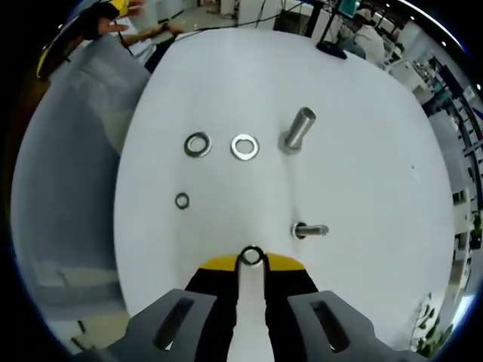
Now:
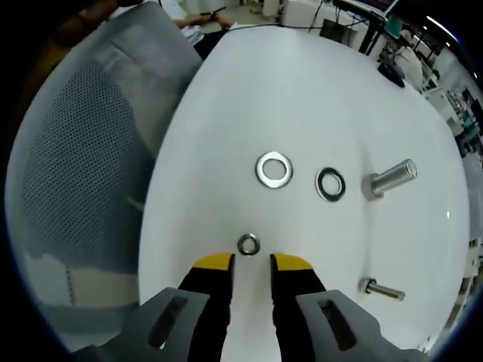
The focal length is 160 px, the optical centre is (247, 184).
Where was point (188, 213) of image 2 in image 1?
[143, 186]
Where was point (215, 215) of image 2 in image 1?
[160, 183]
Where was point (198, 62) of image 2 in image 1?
[146, 76]
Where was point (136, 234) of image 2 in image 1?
[112, 212]
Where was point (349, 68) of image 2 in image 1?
[280, 51]
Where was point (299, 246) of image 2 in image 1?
[222, 196]
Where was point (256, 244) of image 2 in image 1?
[189, 198]
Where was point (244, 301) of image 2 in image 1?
[187, 247]
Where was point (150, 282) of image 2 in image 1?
[123, 246]
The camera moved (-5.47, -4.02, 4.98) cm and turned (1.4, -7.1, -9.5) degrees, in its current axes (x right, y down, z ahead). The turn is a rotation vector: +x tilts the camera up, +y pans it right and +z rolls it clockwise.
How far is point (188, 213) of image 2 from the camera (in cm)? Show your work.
Match in image 1: (143, 186)
Lens distortion: too large to triangulate
Depth by eye ≈ 13.8 cm
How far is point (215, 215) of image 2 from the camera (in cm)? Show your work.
Match in image 1: (160, 183)
Lens distortion: too large to triangulate
Depth by eye ≈ 13.8 cm
